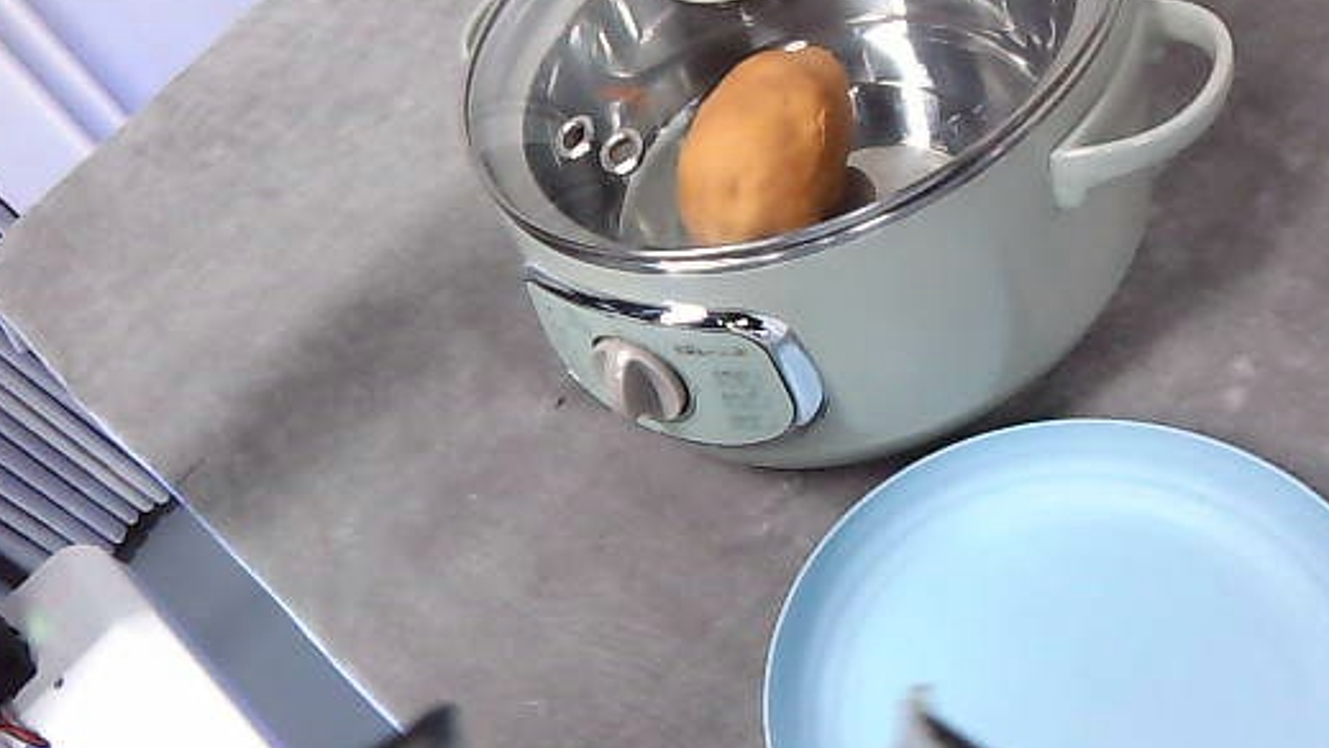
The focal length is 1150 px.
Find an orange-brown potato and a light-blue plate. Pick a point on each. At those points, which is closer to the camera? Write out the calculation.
Orange-brown potato: pixel (764, 142), depth: about 42.9 cm
Light-blue plate: pixel (1110, 672), depth: about 38.5 cm
Depths: 38.5 < 42.9
Answer: light-blue plate
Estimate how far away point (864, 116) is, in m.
0.53
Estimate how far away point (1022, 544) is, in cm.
41.7
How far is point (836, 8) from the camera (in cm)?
49.3
